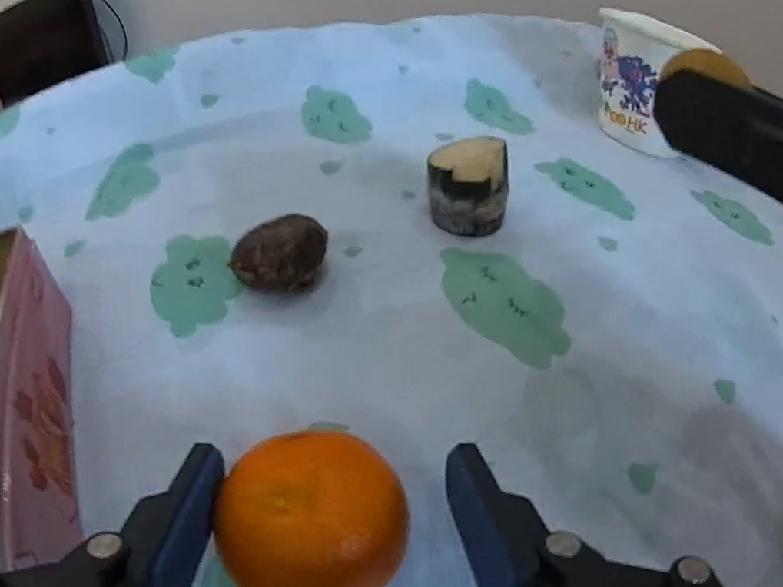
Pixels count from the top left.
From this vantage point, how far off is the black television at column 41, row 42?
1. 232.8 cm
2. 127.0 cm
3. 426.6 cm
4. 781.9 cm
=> 2.
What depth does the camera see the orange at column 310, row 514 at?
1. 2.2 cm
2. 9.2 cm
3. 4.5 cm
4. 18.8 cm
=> 2.
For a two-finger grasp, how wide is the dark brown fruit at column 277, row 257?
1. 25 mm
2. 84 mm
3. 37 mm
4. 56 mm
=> 3.
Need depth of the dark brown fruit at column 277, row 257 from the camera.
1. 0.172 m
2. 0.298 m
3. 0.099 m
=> 1.
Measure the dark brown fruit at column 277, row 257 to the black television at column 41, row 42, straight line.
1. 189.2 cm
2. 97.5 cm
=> 1.
